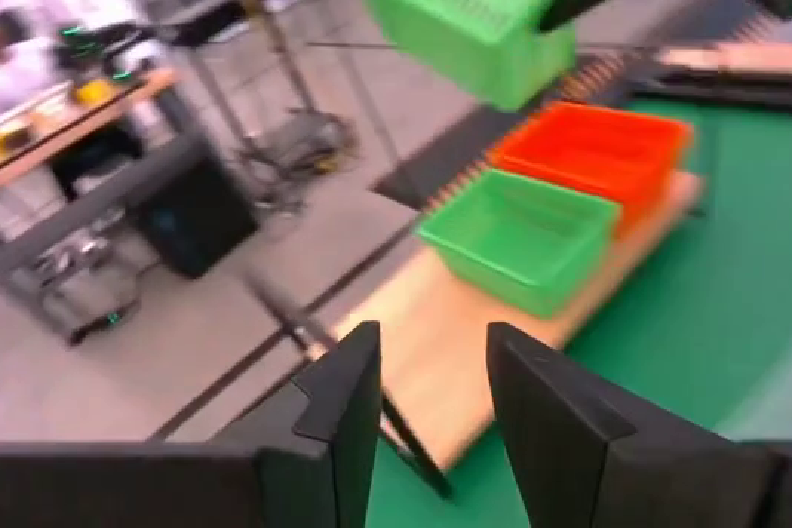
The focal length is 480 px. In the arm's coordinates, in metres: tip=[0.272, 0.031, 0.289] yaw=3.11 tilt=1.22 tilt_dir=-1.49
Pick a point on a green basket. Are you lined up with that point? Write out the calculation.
Green basket: pixel (519, 233)
Spot straight below the gripper: below the picture
Offset right in the picture ≈ 0.054 m
Offset up in the picture ≈ 0.341 m
Picture right, in the arm's axes = (cos(yaw), sin(yaw)) = (cos(3.11), sin(3.11)) = (-1.000, 0.032)
Picture up, in the arm's axes = (-sin(yaw), cos(yaw)) = (-0.032, -1.000)
Move = offset right × picture right + offset up × picture up = 0.054 × (-1.000, 0.032) + 0.341 × (-0.032, -1.000) = (-0.065, -0.339) m
New position = tip + move = (0.272, 0.031) + (-0.065, -0.339) = (0.207, -0.308) m
Distance to move = √((-0.065)² + (-0.339)²) = 0.345 m
Lined up (within 0.02 m)? 0.345 ≥ 0.02, so no
